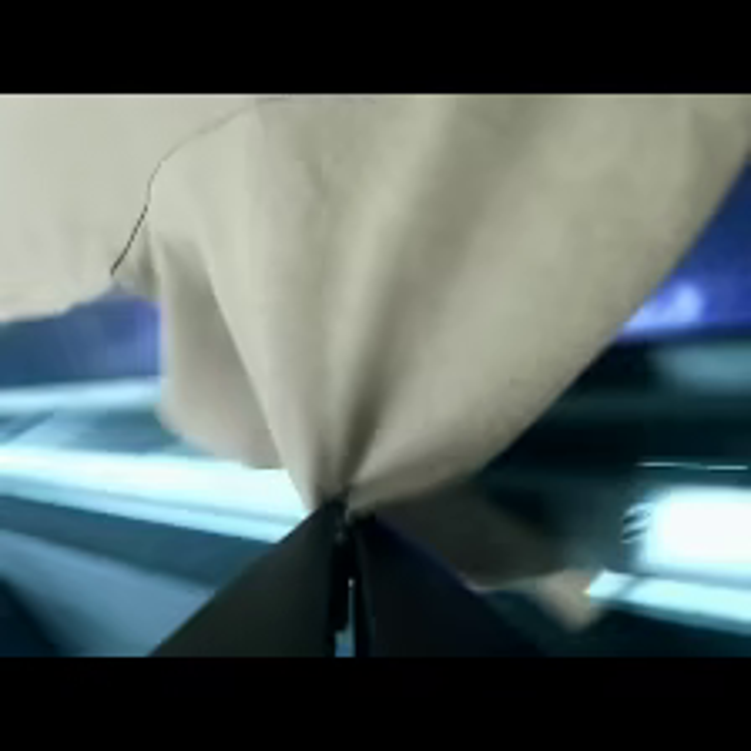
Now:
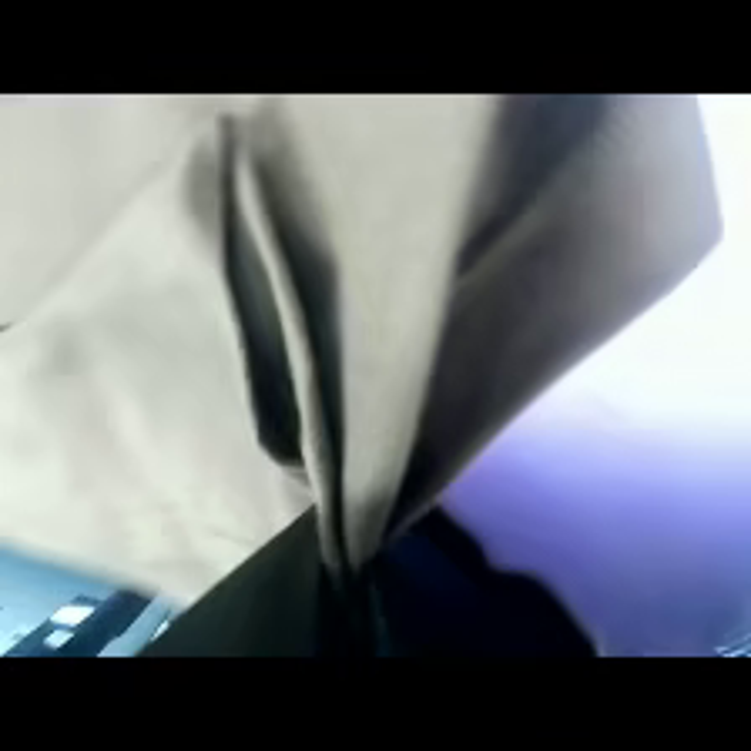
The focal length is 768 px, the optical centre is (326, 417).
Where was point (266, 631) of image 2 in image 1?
on the gripper
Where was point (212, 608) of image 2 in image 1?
on the gripper
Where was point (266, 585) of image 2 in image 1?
on the gripper
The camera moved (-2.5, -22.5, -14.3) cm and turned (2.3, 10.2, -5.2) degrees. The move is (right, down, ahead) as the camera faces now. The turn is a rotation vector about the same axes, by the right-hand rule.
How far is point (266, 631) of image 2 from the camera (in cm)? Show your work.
Same point in image 1: it moves with the camera, so can't triangulate
Estimated depth ≈ 10.6 cm
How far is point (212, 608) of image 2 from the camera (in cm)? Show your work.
Same point in image 1: it moves with the camera, so can't triangulate
Estimated depth ≈ 11.4 cm
